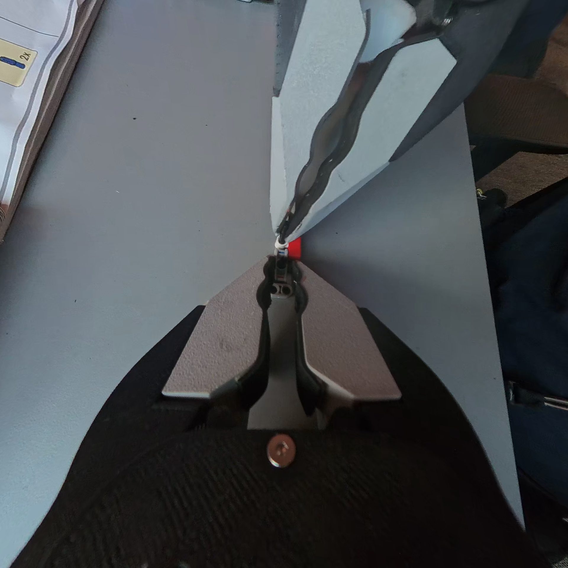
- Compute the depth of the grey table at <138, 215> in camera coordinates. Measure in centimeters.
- 14.5 centimeters
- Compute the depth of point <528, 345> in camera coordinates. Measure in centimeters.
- 20.7 centimeters
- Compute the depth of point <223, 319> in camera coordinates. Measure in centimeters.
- 8.8 centimeters
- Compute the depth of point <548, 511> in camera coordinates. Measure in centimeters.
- 25.9 centimeters
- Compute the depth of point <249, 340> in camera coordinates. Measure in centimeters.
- 8.0 centimeters
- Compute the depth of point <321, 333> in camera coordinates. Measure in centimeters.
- 8.3 centimeters
